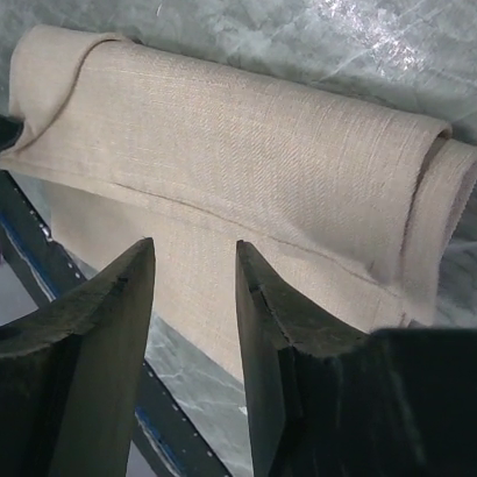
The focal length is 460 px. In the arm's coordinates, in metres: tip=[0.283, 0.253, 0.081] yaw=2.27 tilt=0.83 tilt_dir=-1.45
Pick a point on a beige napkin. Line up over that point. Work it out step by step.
Beige napkin: pixel (198, 156)
Spot straight below the gripper: (275, 204)
Error right in the picture ≈ -0.042 m
Error up in the picture ≈ 0.009 m
Picture right, in the arm's axes = (cos(yaw), sin(yaw)) = (cos(2.27), sin(2.27)) = (-0.644, 0.765)
Picture up, in the arm's axes = (-sin(yaw), cos(yaw)) = (-0.765, -0.644)
Move = error right · picture right + error up · picture up = -0.042 · (-0.644, 0.765) + 0.009 · (-0.765, -0.644) = (0.020, -0.038) m
Goal = tip + move = (0.283, 0.253) + (0.020, -0.038) = (0.303, 0.215) m
Length of the move = √(0.020² + (-0.038)²) = 0.043 m
Lined up before the move (within 0.02 m)? 0.043 ≥ 0.02, so no
